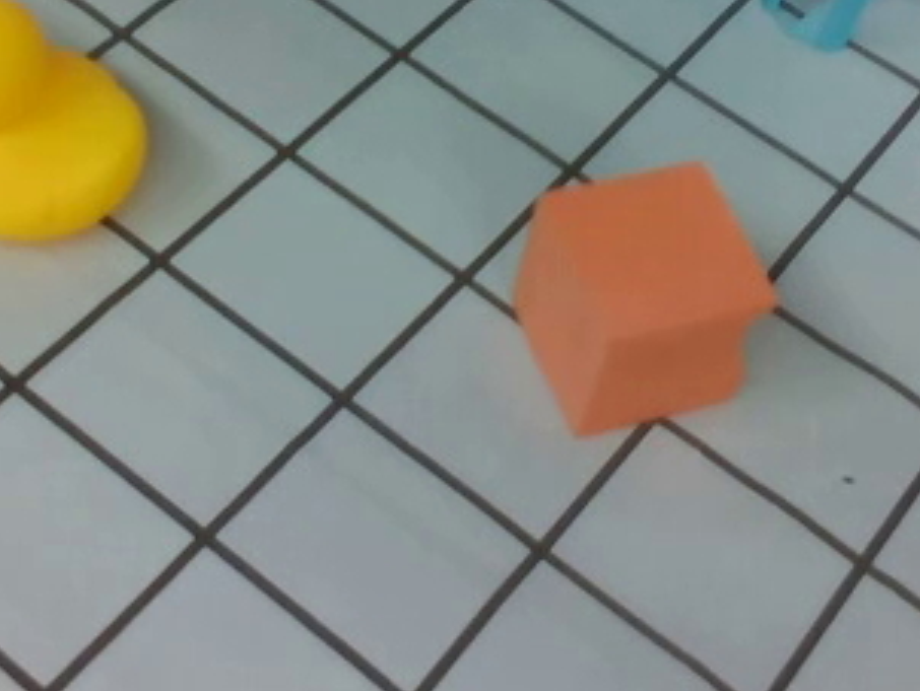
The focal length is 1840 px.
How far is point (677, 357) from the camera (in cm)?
34.8
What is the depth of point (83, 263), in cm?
37.0
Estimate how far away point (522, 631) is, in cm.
33.4
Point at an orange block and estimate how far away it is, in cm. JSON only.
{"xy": [638, 290], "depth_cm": 34.0}
